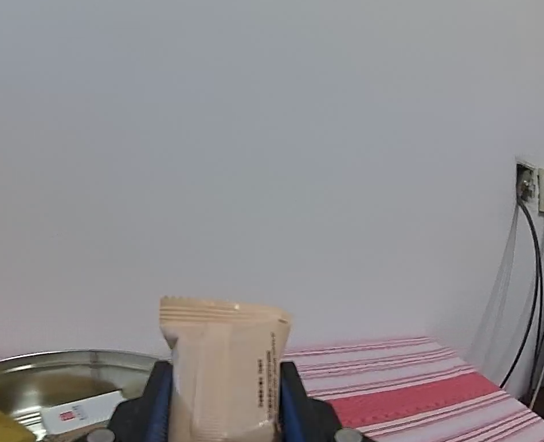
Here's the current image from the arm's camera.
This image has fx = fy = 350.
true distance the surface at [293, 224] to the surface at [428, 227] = 20.9 centimeters
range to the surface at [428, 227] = 48.3 centimeters
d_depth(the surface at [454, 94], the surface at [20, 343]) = 11.8 centimeters
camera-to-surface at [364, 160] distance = 44.1 centimeters
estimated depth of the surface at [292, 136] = 41.2 centimeters
